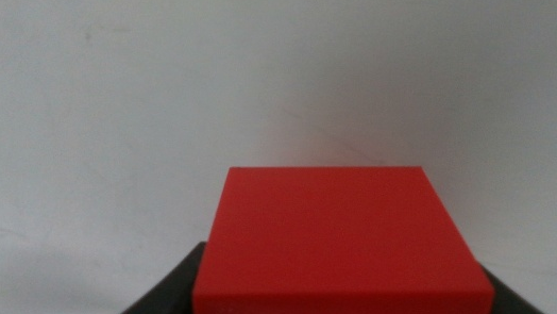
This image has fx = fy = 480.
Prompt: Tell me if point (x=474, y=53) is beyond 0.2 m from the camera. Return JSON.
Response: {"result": false}

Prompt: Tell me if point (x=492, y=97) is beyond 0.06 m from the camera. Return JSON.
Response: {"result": true}

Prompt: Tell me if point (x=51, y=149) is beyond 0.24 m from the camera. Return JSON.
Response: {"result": false}

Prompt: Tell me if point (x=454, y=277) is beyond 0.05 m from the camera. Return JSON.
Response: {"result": true}

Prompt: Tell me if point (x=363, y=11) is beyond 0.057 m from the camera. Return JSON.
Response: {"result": true}

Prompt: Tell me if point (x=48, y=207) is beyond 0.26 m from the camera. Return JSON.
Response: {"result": false}

